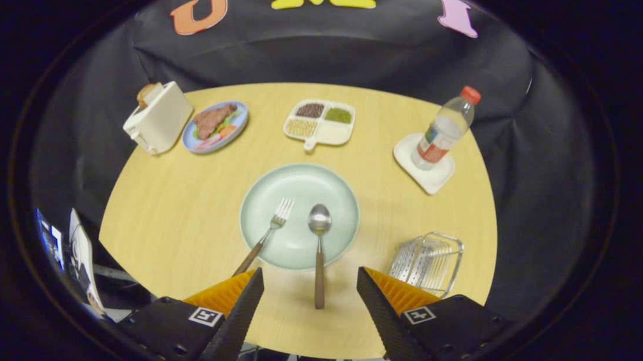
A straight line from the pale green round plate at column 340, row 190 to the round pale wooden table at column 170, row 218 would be 366 millimetres long.
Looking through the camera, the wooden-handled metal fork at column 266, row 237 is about 268 millimetres away.
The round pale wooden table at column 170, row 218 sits 298 millimetres from the camera.
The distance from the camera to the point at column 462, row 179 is 354 millimetres.
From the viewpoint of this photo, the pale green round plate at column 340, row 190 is 329 millimetres away.
